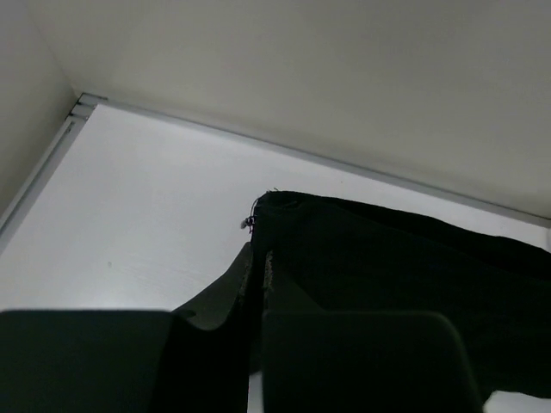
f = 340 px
Q1. Checking: how far is pixel (456,157) from my camera right now, in cm? No need to be exact. Spell it out.
A1. fifty-eight centimetres

Q2. So which is further, pixel (447,114) or pixel (31,330)?
A2. pixel (447,114)

Q3. If I'm looking through this camera, how far away is pixel (6,235), in cm? No need to be exact. Spell it out.
A3. fifty-two centimetres

Q4. What distance separates pixel (165,224) from the camera, in cm? No need to be exact. Spell it out.
A4. fifty-five centimetres

Q5. Would you say pixel (517,60) or pixel (98,214) is farther from the camera?
A5. pixel (98,214)

Q6. Please estimate how far pixel (517,60) lies from pixel (165,224). Measure in cm. No need to be exact. Spell it out.
A6. fifty-four centimetres

